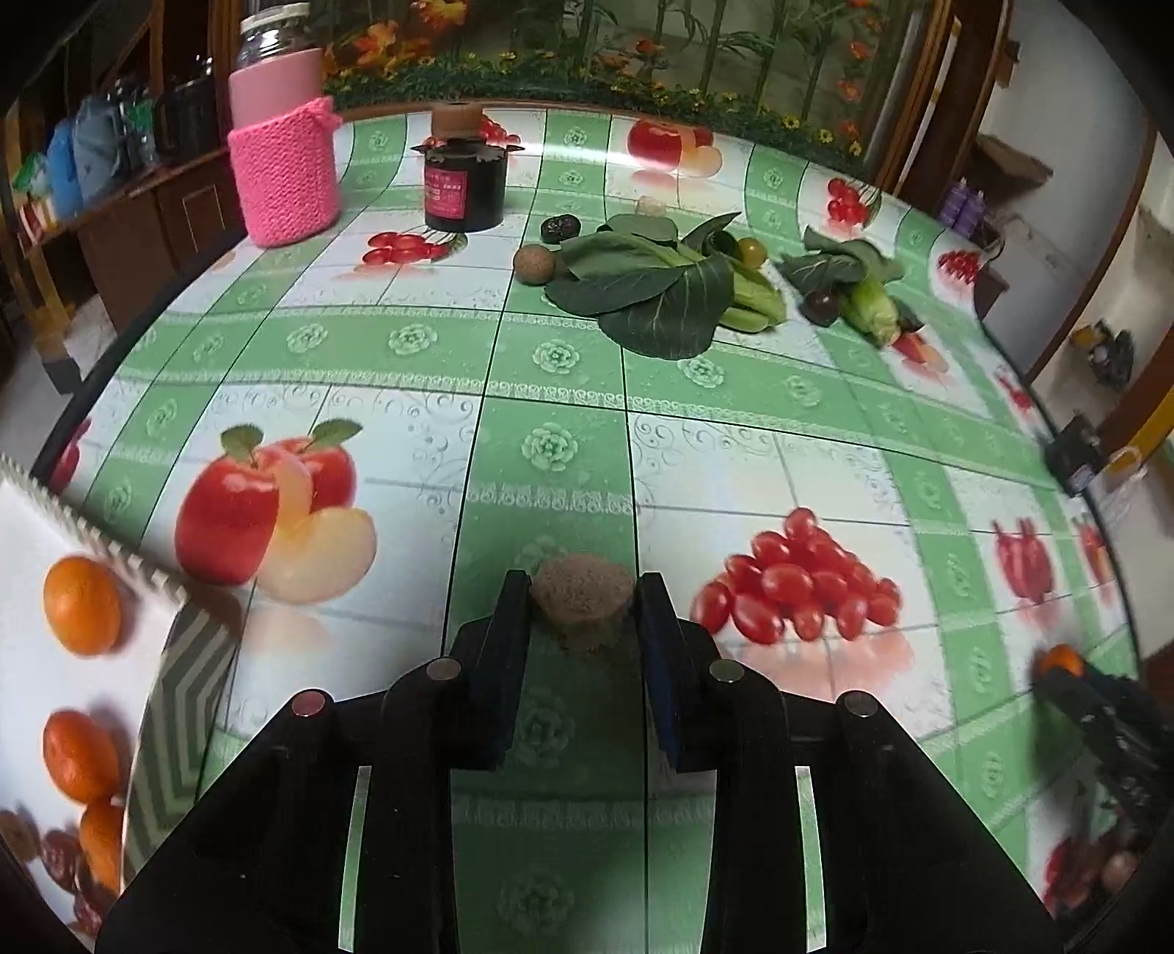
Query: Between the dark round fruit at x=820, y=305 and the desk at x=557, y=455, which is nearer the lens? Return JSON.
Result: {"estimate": "desk"}
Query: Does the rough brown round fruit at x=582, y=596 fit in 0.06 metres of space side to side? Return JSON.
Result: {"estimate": true}
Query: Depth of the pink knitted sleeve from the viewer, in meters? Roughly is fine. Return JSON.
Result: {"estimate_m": 0.19}
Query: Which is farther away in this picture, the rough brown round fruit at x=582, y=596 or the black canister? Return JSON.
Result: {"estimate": "black canister"}
